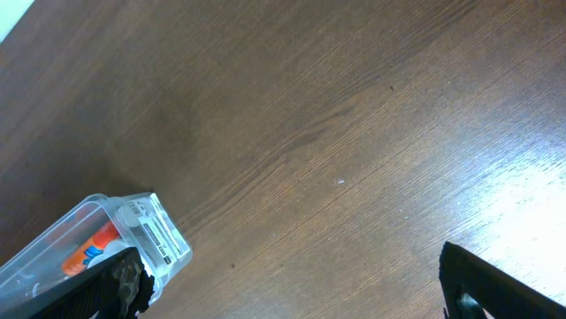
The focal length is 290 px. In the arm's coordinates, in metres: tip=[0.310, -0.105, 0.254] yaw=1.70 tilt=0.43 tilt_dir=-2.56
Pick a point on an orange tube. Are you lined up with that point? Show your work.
Orange tube: pixel (91, 248)
Spot straight below the gripper: (322, 177)
Error right in the picture ≈ -0.301 m
Error up in the picture ≈ -0.100 m
Picture right, in the arm's axes = (cos(yaw), sin(yaw)) = (cos(1.70), sin(1.70)) = (-0.129, 0.992)
Picture up, in the arm's axes = (-sin(yaw), cos(yaw)) = (-0.992, -0.129)
Move = error right * picture right + error up * picture up = -0.301 * (-0.129, 0.992) + (-0.100) * (-0.992, -0.129) = (0.138, -0.286) m
New position = tip + move = (0.310, -0.105) + (0.138, -0.286) = (0.448, -0.391) m
Length of the move = sqrt(0.138^2 + (-0.286)^2) = 0.318 m
Lined up (within 0.02 m)? 0.318 >= 0.02, so no
